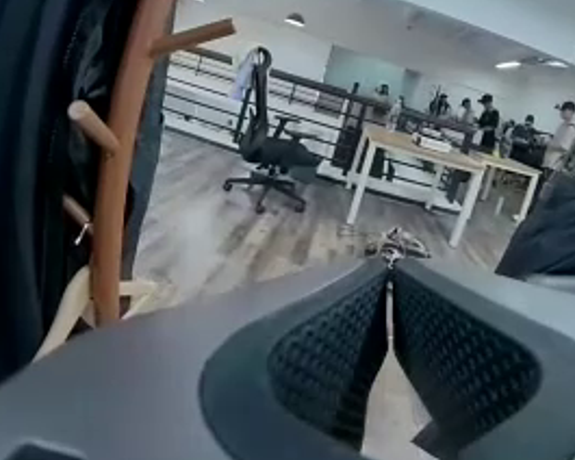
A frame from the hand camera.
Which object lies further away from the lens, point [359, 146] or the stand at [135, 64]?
That would be point [359, 146].

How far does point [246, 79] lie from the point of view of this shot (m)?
It's 2.271 m away.

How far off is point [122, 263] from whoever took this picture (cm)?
Its depth is about 51.7 cm.

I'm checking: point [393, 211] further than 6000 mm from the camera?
No.

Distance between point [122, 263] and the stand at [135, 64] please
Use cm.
Roughly 30.5 cm.

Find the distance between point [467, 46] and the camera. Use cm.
Around 334.0 cm.

